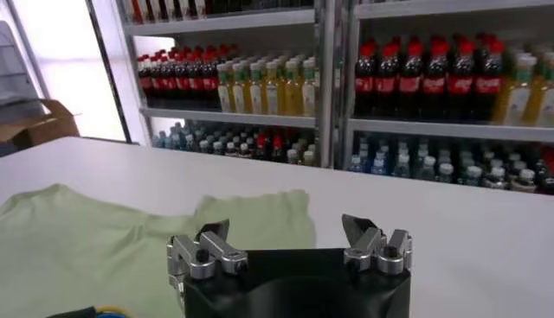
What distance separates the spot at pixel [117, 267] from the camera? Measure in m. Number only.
0.355
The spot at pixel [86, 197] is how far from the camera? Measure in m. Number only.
0.511
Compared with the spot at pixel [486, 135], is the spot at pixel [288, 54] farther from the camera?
Yes
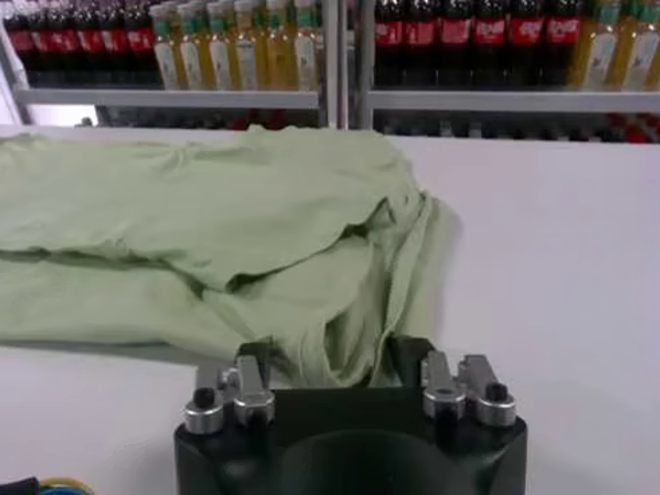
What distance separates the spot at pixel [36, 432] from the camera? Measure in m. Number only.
0.221
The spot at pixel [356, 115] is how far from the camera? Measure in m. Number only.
1.058
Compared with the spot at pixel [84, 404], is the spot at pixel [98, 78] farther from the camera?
Yes
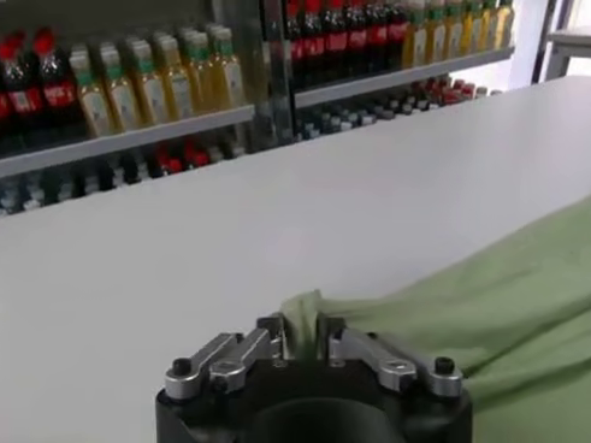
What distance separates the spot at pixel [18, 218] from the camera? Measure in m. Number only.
0.489
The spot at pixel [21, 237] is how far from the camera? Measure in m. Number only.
0.448
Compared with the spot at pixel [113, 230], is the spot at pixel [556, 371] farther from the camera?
No
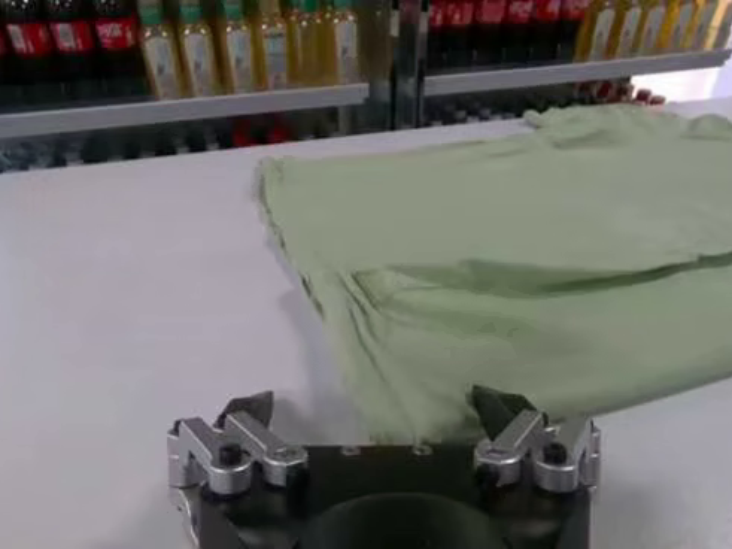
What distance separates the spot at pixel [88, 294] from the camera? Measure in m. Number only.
0.295
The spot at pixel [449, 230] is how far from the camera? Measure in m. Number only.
0.360
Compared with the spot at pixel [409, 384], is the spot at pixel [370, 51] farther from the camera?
Yes
